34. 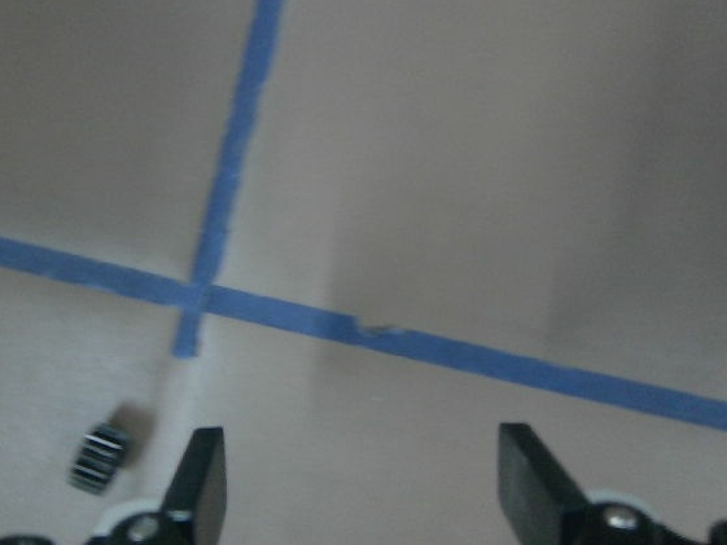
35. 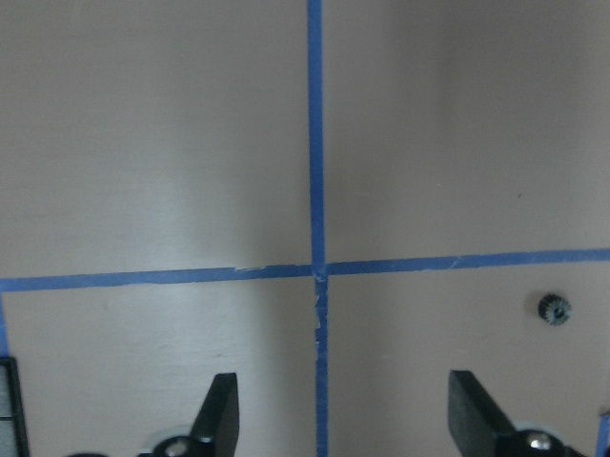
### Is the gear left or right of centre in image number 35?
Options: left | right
right

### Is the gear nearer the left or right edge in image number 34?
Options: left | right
left

